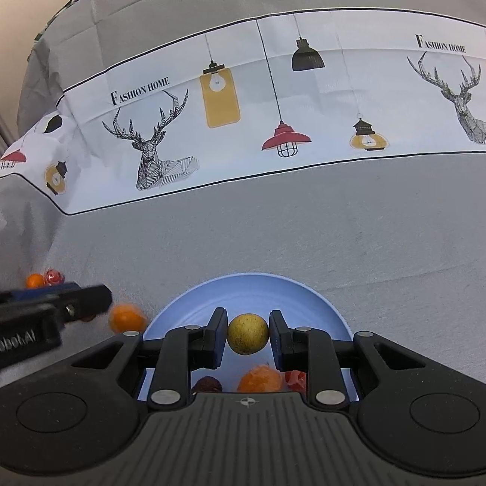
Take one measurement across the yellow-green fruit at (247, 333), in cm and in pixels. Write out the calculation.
Physical size ≈ 1.9 cm
Edges: (245, 314), (250, 354)
Size in pixels = √((250 - 245)² + (354 - 314)²) = 40 px
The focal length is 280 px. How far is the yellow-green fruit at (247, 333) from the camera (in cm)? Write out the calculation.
Depth = focal length × physical size / size in pixels = 280 × 1.9 / 40 = 13.3 cm
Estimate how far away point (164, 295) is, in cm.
31.1
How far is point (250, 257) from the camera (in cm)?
32.0
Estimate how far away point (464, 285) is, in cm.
22.7
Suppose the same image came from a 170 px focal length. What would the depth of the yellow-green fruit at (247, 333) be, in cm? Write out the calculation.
Depth = focal length × physical size / size in pixels = 170 × 1.9 / 40 = 8.1 cm
